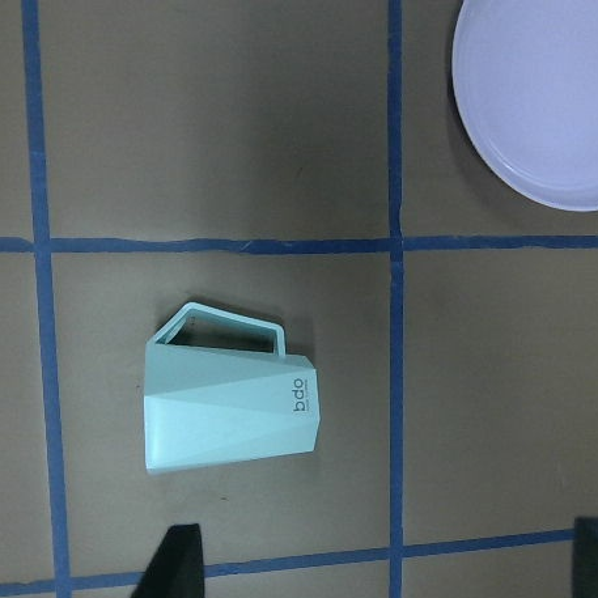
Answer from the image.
**Before grasping the plate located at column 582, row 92, what lateral and vertical alignment move is needed?**
Right by 6.6 inches, up by 7.5 inches.

**Approach-axis distance from fingertips to the plate, please.**
Roughly 12.5 inches.

